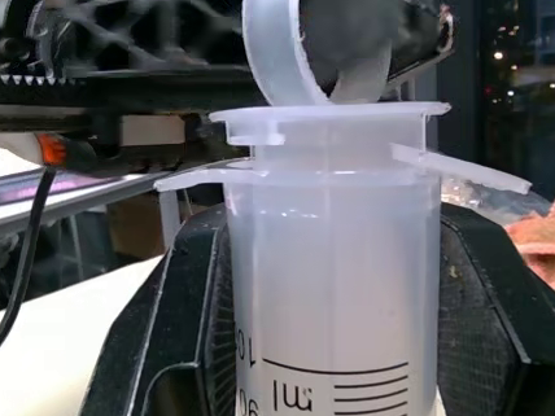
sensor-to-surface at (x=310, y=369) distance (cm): 7.7
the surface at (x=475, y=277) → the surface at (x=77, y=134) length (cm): 8.5
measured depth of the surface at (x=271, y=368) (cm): 7.9
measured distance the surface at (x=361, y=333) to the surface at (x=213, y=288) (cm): 2.2
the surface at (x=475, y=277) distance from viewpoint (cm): 7.1
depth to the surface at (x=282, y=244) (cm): 7.5
